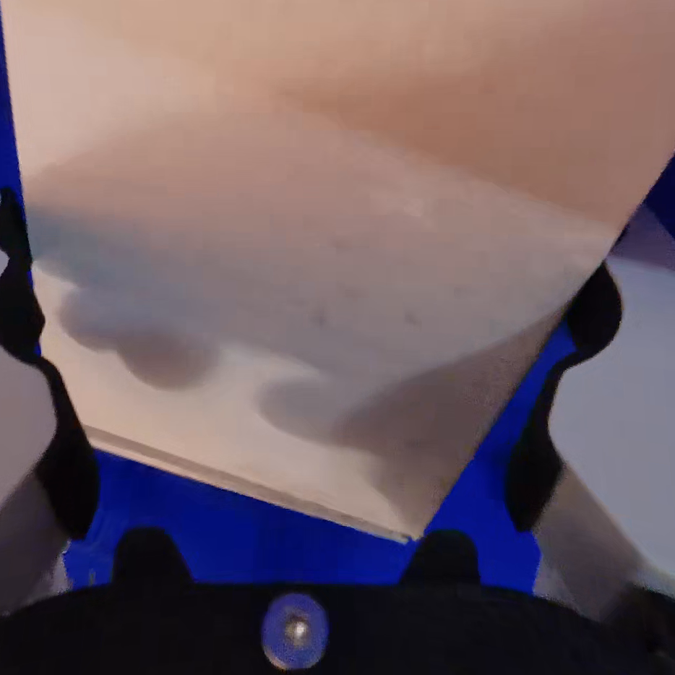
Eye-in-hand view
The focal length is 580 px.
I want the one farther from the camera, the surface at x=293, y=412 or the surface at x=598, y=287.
The surface at x=293, y=412
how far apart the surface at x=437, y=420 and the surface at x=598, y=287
4.7 cm
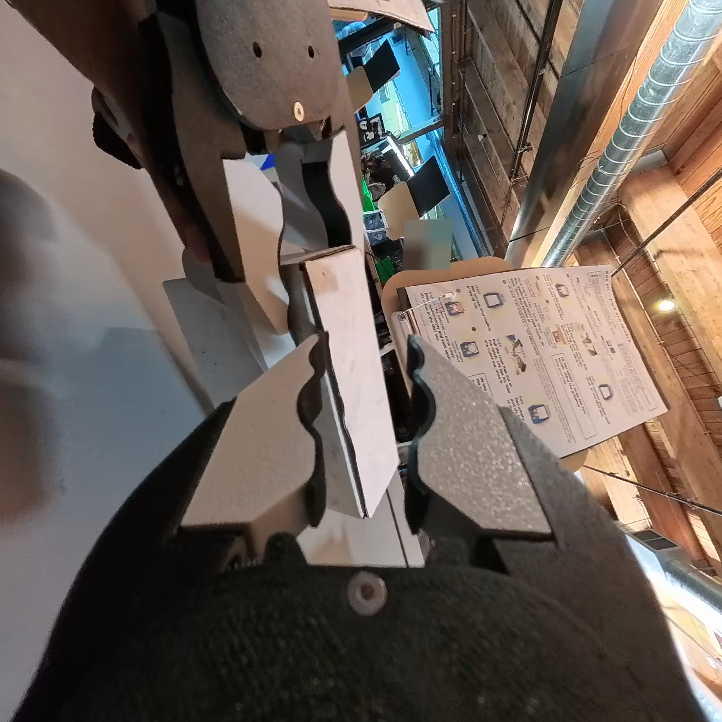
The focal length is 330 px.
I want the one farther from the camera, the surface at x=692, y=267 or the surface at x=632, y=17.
The surface at x=692, y=267
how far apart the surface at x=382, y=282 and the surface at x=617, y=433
185.0 cm
